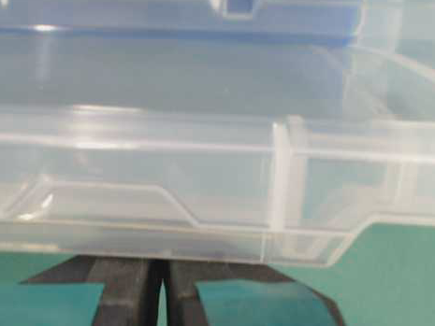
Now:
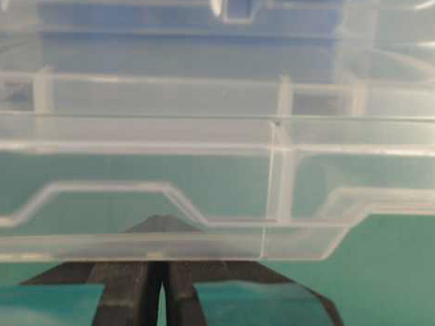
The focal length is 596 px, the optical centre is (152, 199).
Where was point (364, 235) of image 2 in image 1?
[387, 270]
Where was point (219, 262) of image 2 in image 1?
moved
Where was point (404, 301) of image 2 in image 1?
out of view
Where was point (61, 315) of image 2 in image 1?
moved
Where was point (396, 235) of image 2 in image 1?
[425, 270]
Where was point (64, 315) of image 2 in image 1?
moved
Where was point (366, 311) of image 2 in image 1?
out of view
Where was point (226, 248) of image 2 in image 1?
moved
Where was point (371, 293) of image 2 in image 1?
out of view
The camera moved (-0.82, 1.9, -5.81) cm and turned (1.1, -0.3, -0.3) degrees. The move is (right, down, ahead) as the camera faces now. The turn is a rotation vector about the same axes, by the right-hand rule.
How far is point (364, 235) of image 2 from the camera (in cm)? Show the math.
Same point in image 1: (387, 270)
Lens distortion: small
Corrected for the turn = (387, 270) rotated by (-1.1, 0.3, 0.3) degrees = (391, 283)
Disparity in y = 283 - 235 = 48 px
Pixels from centre = 283 - 199 = 84 px
Depth = (focal length * move down - pixels from centre * move ahead) / disparity = (596 * 1.9 - 84 * (-5.81)) / 48 = (1132.4 - (-488.04)) / 48 = 1620.44 / 48 = 33.8 cm
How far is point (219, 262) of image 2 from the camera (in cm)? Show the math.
Same point in image 1: it moved, so can't triangulate
Estimated depth ≈ 10.9 cm
